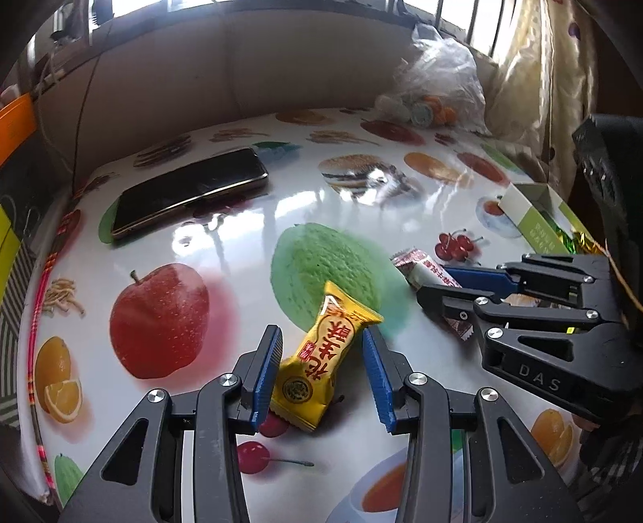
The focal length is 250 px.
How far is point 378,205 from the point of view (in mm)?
211

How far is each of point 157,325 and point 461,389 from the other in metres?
0.195

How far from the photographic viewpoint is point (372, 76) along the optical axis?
37.0cm

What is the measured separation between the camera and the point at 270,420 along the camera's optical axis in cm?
10.9

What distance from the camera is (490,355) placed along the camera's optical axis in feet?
0.248

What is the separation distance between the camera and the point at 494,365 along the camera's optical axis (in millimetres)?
72

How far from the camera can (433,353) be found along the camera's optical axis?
0.135m

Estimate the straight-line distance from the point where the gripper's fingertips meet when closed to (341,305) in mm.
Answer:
20

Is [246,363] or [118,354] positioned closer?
[246,363]

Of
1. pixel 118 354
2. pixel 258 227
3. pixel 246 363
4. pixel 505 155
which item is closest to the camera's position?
pixel 246 363

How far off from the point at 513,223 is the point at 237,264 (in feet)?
0.980

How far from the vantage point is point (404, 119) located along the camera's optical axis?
0.353 meters

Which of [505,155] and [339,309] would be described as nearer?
[339,309]

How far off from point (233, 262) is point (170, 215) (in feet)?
0.290

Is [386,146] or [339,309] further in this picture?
[386,146]

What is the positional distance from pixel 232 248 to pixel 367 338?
116 millimetres

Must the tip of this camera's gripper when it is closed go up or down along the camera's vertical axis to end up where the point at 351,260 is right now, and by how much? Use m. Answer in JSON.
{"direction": "up", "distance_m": 0.042}

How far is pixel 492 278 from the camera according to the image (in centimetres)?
12.7

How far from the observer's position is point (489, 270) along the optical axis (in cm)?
12.9

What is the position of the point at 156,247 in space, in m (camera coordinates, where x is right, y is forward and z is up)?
(-0.132, 0.168, 0.018)

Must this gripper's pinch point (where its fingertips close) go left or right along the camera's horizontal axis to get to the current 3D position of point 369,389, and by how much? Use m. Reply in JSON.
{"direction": "right", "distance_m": 0.027}

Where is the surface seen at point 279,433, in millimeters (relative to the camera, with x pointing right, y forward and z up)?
(-20, 105, -83)

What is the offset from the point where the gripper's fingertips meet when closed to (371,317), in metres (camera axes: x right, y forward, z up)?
(0.029, 0.001, 0.009)

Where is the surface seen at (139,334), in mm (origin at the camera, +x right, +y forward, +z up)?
(-118, 126, -42)

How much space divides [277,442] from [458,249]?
0.195 meters

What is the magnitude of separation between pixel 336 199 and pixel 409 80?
302 millimetres

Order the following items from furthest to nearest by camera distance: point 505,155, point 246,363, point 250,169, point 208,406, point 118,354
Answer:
point 505,155 → point 250,169 → point 118,354 → point 246,363 → point 208,406
